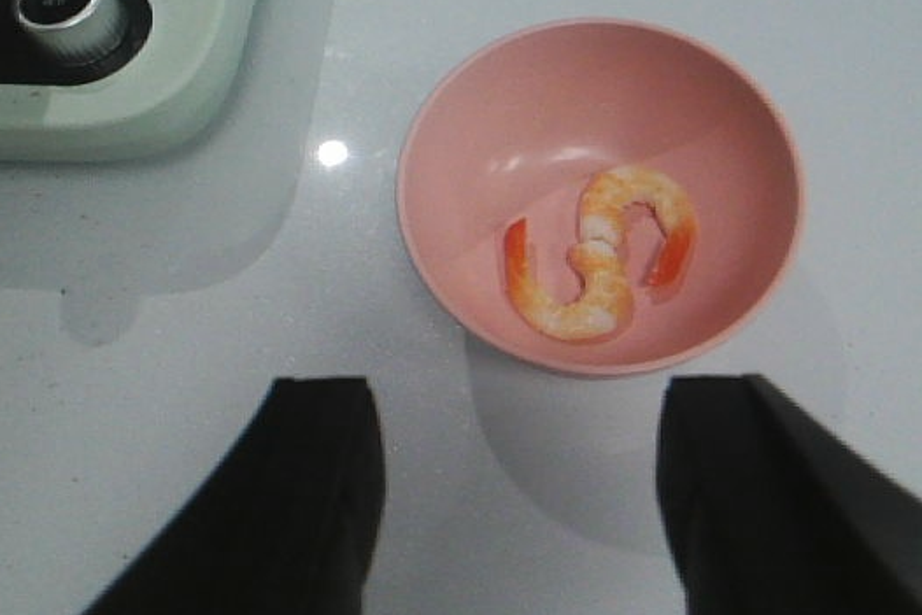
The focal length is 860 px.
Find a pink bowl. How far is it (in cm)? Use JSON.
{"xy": [561, 102], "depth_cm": 32.4}
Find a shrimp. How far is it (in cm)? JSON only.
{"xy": [600, 312], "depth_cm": 29.5}
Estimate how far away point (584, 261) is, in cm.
30.6
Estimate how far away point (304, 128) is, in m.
0.37
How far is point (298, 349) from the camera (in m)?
0.32
